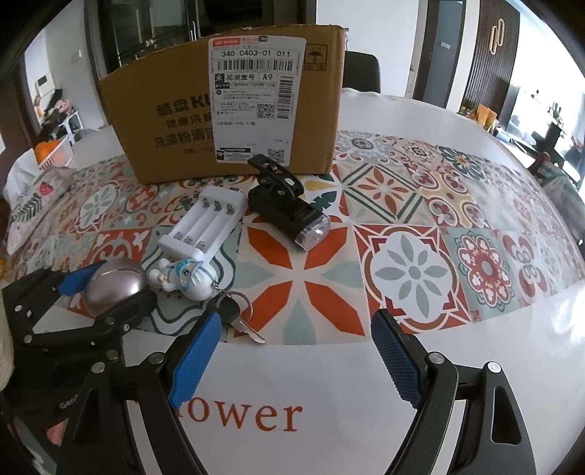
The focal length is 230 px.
What's the z-distance of the spot at pixel 319,407 from the camera?
The depth is 10.9 centimeters.
Checking: how far is the tabletop at 329,383 from my camera right now?
It's about 11.7 centimeters away.
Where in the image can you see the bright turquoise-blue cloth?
The camera can't see the bright turquoise-blue cloth from here.
Report the point-to-point distance between the spot at pixel 339,432 and the spot at pixel 284,386.
My estimate is 4.5 centimeters.
